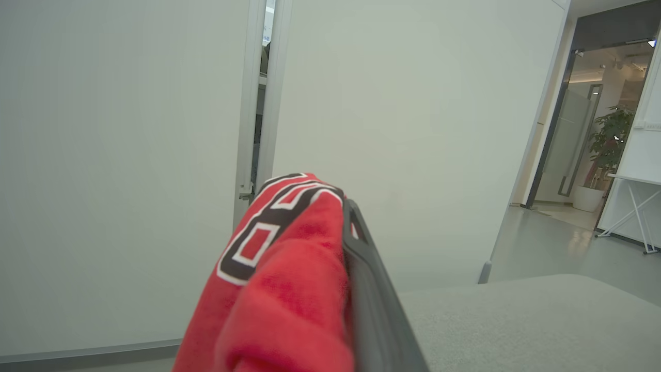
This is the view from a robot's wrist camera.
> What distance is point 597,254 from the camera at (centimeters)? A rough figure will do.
205cm
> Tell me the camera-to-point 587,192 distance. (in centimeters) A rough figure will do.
332cm
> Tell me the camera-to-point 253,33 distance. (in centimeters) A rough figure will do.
51cm
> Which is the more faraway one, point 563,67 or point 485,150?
point 563,67
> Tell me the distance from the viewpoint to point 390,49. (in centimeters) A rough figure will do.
62cm
